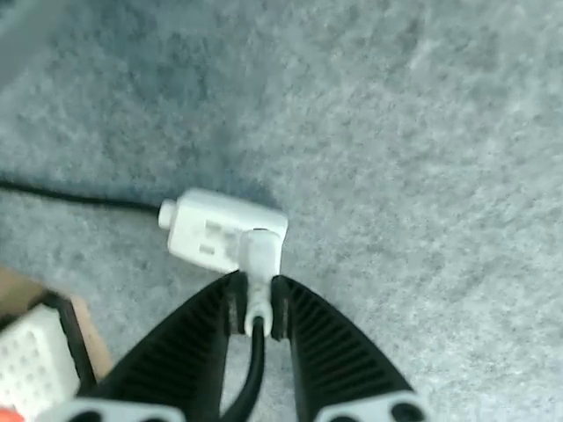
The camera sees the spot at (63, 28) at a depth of 16.2 cm.
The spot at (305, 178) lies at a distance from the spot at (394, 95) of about 5.2 cm.
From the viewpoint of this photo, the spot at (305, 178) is 18.1 cm away.
